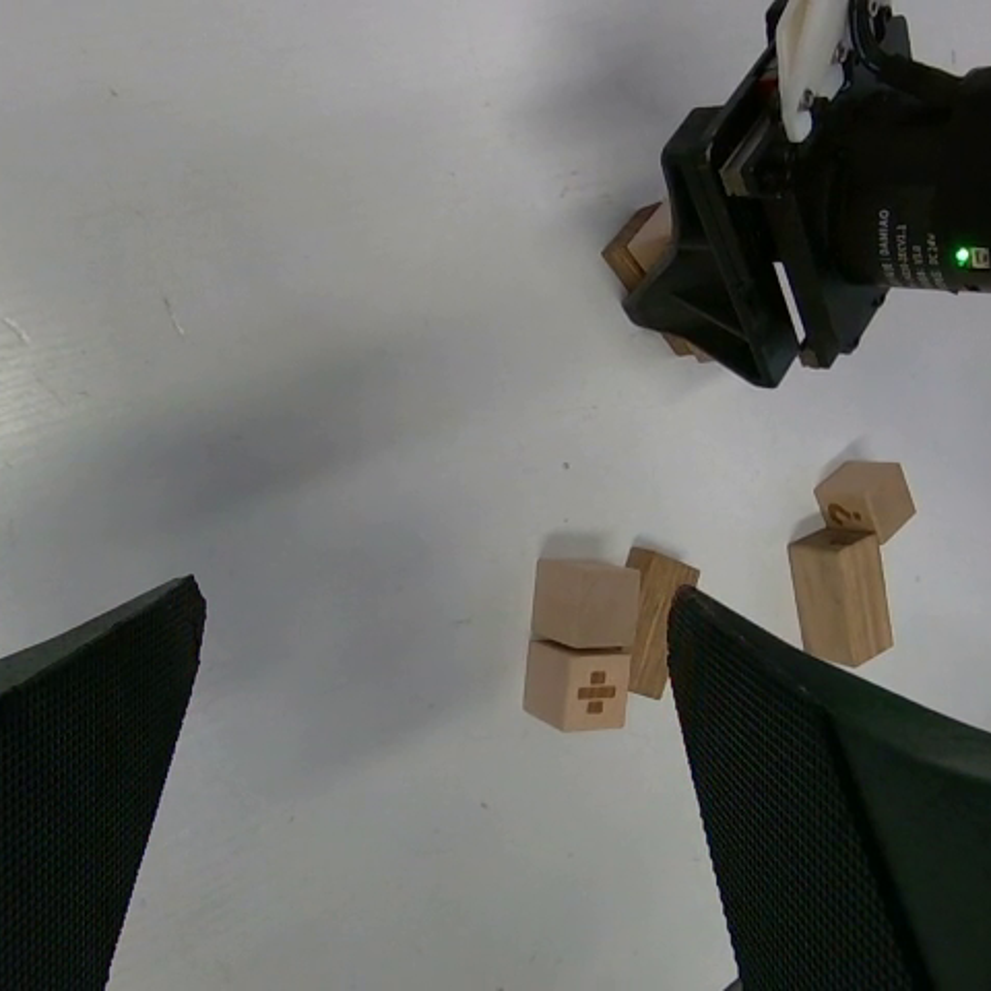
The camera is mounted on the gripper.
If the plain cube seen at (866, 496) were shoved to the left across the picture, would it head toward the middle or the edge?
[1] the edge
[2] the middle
[2]
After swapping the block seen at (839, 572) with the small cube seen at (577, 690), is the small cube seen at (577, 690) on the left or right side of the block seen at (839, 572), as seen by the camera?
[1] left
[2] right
[2]
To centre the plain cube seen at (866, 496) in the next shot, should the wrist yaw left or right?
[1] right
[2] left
[1]
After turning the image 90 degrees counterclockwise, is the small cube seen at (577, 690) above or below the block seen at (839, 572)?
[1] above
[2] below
[2]
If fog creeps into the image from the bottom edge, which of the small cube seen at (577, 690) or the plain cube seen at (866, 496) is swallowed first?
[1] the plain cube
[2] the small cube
[2]
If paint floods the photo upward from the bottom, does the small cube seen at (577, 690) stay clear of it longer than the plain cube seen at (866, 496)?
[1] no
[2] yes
[1]
